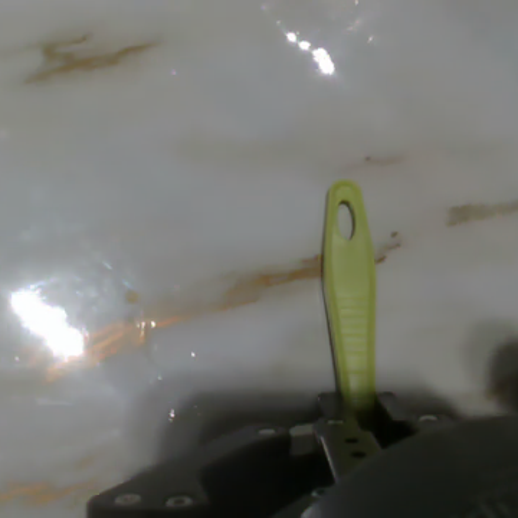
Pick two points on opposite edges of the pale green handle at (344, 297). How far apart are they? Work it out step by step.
Physical size ≈ 1.6 cm
Edges: (325, 297), (374, 297)
Apparent size = 374 − 325 = 49 px
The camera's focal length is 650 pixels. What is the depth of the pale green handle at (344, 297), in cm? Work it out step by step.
Distance from the camera = focal length × physical size ÷ apparent size = 650 × 1.6 ÷ 49 = 21.2 cm
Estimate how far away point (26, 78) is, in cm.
21.3
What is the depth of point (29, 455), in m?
0.20
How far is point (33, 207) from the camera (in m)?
0.21
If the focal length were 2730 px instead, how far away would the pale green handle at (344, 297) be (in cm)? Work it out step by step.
Distance from the camera = focal length × physical size ÷ apparent size = 2730 × 1.6 ÷ 49 = 89.1 cm
